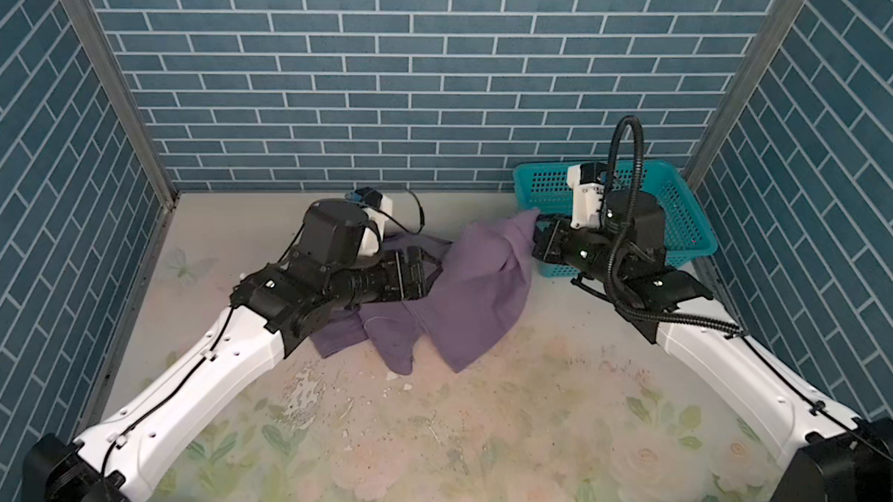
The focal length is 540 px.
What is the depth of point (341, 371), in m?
0.959
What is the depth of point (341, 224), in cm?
56.7
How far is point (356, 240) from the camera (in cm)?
59.1
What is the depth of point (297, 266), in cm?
58.4
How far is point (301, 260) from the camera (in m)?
0.580
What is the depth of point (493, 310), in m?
0.933
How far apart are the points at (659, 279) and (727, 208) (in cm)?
63.9
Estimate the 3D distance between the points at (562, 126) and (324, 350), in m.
0.668
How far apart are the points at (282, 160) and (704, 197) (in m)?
0.941
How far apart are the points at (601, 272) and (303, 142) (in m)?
0.725
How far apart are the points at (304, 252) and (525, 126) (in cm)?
71.8
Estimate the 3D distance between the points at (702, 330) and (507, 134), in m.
0.690
